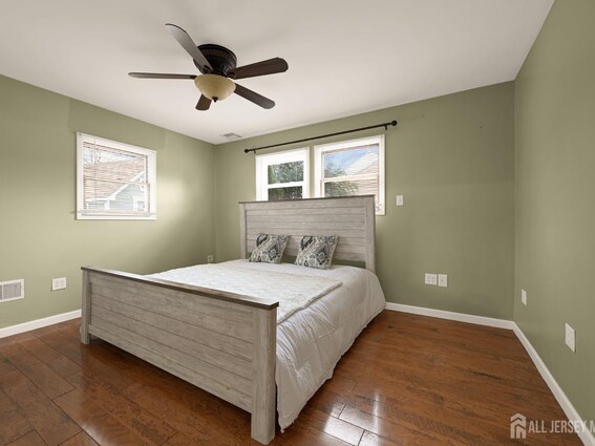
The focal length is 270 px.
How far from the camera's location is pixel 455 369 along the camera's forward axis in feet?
6.62

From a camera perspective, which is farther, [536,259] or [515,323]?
[515,323]

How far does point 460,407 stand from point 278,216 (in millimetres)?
2784

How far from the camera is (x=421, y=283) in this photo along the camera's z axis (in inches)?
124

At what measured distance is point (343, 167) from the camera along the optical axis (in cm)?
366

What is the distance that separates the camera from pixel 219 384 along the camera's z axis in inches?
58.8

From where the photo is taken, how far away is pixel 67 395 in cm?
161

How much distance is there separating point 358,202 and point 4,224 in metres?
3.62

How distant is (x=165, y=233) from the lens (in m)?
3.89

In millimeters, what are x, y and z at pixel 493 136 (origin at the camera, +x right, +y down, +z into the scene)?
(1980, -874, 2821)

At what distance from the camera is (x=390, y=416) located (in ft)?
5.03

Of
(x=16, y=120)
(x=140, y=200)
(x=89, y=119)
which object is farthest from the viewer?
(x=140, y=200)

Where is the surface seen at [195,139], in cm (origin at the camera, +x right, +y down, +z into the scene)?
(-169, -138, 434)

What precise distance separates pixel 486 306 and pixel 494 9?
2.57 metres

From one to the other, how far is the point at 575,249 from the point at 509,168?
5.03 feet

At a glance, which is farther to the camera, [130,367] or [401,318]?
[401,318]

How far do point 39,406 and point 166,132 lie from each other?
11.2 feet

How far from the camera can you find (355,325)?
7.93 feet

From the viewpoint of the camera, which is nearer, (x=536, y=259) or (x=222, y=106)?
(x=536, y=259)

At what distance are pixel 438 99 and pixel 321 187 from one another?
1.67m

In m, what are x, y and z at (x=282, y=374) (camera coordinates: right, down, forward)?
(-0.08, 0.77, 1.36)

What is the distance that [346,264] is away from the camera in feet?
11.5

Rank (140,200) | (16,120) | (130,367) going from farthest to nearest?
(140,200) > (16,120) > (130,367)
